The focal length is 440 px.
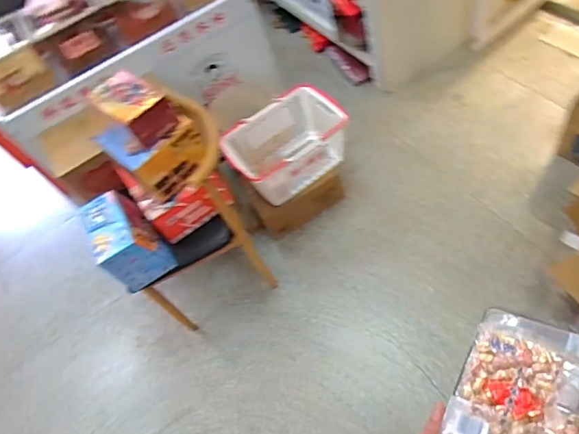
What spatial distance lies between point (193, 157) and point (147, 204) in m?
0.241

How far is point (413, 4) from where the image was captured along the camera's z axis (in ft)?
6.499

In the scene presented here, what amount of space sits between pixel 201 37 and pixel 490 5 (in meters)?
1.337

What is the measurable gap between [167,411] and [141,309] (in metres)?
0.441

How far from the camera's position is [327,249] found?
1761mm

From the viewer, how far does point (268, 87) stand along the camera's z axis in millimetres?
2119

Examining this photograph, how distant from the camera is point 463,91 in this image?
6.756ft

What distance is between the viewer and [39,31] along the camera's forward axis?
166.0cm

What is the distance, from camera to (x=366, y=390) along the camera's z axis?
4.693 feet

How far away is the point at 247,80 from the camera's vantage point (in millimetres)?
2044

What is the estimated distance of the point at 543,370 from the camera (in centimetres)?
36.6

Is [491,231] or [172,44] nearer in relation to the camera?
[491,231]

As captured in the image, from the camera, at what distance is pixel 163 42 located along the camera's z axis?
179.0 centimetres

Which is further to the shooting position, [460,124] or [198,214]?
[460,124]

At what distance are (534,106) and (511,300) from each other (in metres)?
0.917

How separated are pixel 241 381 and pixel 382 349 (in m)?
0.519

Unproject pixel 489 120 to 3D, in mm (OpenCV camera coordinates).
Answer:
(933, -449, 1974)

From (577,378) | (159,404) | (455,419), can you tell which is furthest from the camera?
(159,404)

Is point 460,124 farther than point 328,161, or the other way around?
point 460,124

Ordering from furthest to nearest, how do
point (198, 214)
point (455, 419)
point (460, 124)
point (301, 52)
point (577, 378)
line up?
point (301, 52) → point (460, 124) → point (198, 214) → point (455, 419) → point (577, 378)

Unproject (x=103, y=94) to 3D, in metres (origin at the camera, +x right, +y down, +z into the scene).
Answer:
(-0.537, -0.357, 1.315)

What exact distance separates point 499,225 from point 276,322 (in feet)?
3.072

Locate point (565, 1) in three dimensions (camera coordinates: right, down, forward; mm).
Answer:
(1376, -1079, 2082)
